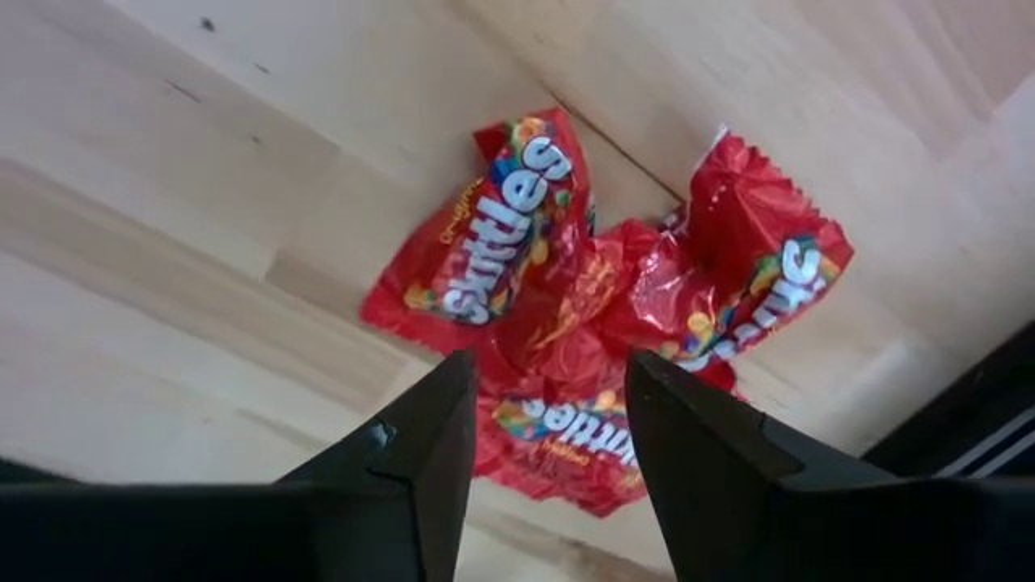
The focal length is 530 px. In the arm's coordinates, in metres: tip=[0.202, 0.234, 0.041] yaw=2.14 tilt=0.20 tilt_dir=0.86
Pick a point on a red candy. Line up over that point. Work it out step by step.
Red candy: pixel (505, 285)
Going straight down, the gripper lands at: (552, 316)
Gap right in the image ≈ -0.011 m
Gap up in the image ≈ 0.001 m
Image right, in the arm's axes = (cos(yaw), sin(yaw)) = (cos(2.14), sin(2.14)) = (-0.539, 0.842)
Image up, in the arm's axes = (-sin(yaw), cos(yaw)) = (-0.842, -0.539)
Move = gap right × image right + gap up × image up = -0.011 × (-0.539, 0.842) + 0.001 × (-0.842, -0.539) = (0.005, -0.010) m
Goal = tip + move = (0.202, 0.234) + (0.005, -0.010) = (0.207, 0.224) m
Distance to move = √(0.005² + (-0.010)²) = 0.011 m
Lined up before moving (within 0.02 m)? 0.011 < 0.02, so yes
